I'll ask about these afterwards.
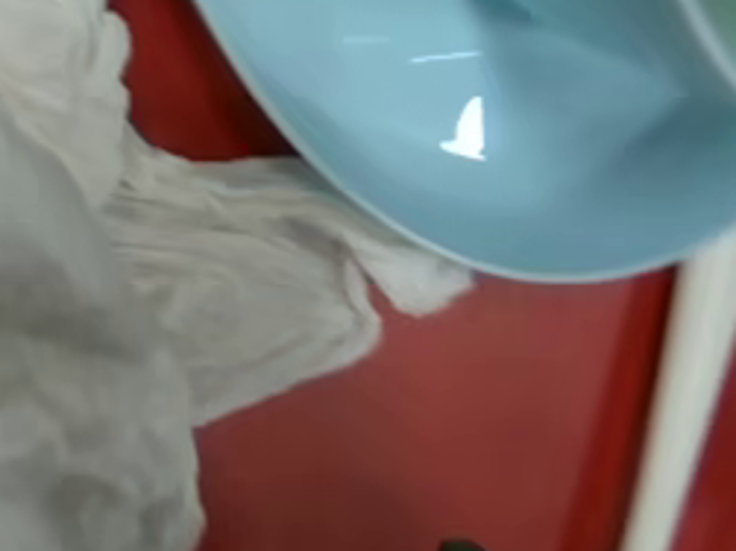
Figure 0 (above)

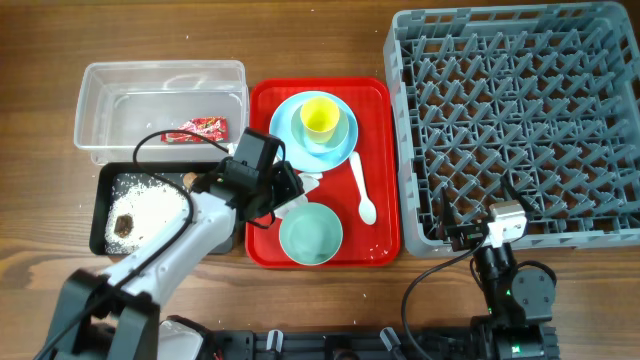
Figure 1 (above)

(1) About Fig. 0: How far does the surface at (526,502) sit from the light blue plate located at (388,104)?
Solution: Roughly 0.098 m in a straight line.
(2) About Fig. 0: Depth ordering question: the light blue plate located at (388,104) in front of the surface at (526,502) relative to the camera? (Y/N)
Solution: Y
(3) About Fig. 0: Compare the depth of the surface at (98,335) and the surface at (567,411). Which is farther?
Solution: The surface at (567,411), it's more distant.
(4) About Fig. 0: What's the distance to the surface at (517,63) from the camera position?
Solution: Looks like 0.166 m.
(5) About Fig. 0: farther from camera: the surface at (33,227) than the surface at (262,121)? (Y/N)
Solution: N
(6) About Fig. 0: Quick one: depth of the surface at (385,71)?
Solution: Close to 0.149 m.
